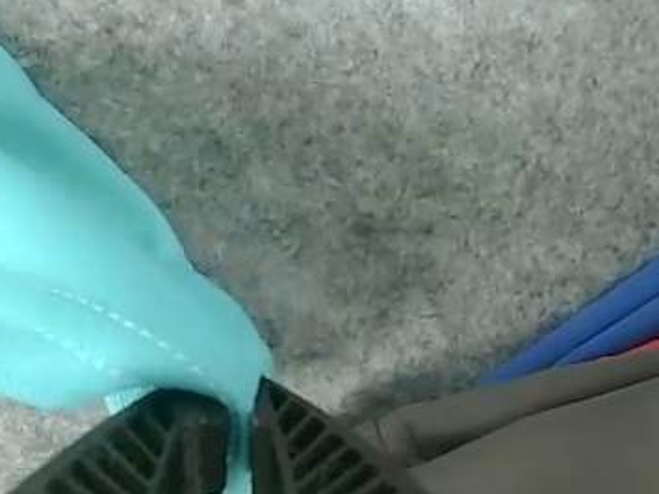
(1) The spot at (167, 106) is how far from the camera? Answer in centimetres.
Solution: 23.5
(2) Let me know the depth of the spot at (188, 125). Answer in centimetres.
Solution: 23.6
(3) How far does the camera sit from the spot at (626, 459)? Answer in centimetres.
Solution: 21.0
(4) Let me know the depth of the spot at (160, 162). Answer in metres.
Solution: 0.237
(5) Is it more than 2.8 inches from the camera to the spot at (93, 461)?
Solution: yes
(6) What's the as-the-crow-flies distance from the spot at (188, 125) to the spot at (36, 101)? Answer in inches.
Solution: 1.9
